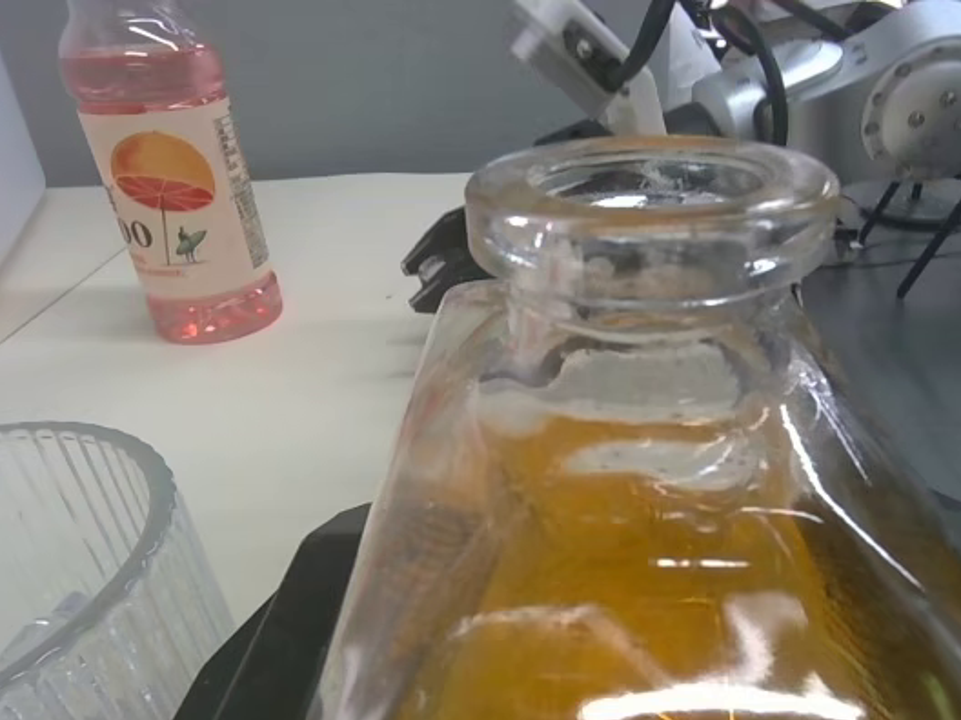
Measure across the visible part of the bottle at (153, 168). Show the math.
Physical size ≈ 5.9 cm
Edge pixels: (107, 186), (235, 138)
Apparent size = √((235 − 107)² + (186 − 138)²) = 137 px
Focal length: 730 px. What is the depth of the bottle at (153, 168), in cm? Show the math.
Depth = focal length × physical size ÷ apparent size = 730 × 5.9 ÷ 137 = 31.4 cm
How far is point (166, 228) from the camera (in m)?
0.316
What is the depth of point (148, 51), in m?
0.286
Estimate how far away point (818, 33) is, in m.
0.279
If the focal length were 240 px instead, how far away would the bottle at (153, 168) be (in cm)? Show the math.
Depth = focal length × physical size ÷ apparent size = 240 × 5.9 ÷ 137 = 10.3 cm
